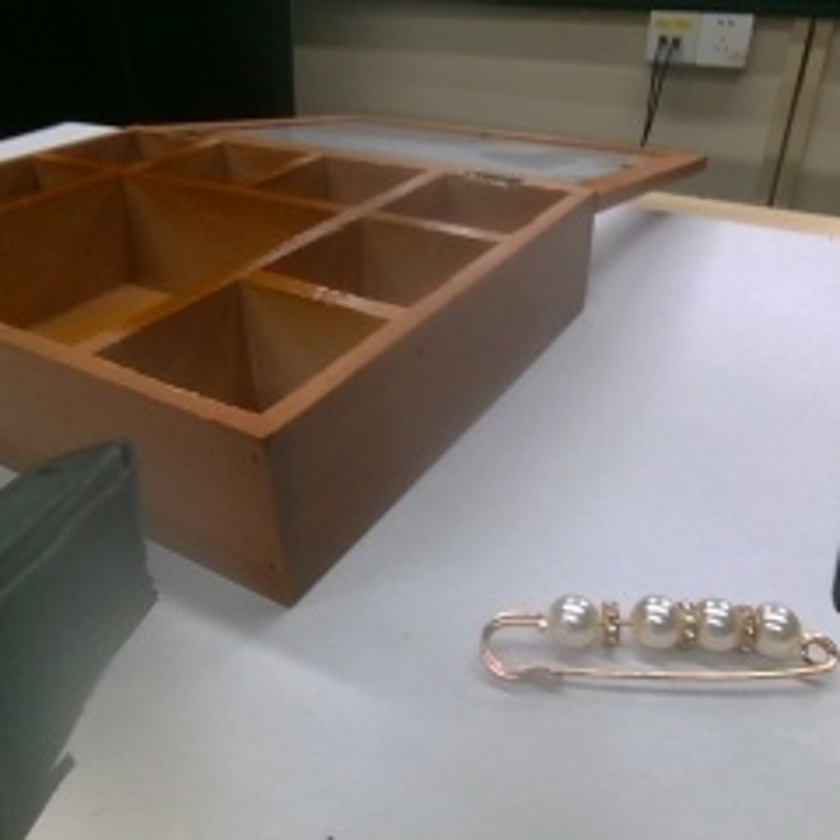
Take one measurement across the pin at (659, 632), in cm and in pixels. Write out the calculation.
Actual size ≈ 1.8 cm
Opposite edges: (659, 596), (659, 680)
Size in the image = 680 - 596 = 84 px
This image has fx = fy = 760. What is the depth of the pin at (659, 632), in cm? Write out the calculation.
Depth = focal length × actual size / size in the image = 760 × 1.8 / 84 = 16.3 cm
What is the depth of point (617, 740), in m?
0.153
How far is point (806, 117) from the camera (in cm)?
128.3
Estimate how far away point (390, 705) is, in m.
0.161
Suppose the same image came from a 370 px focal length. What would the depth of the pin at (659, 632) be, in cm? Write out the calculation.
Depth = focal length × actual size / size in the image = 370 × 1.8 / 84 = 7.9 cm
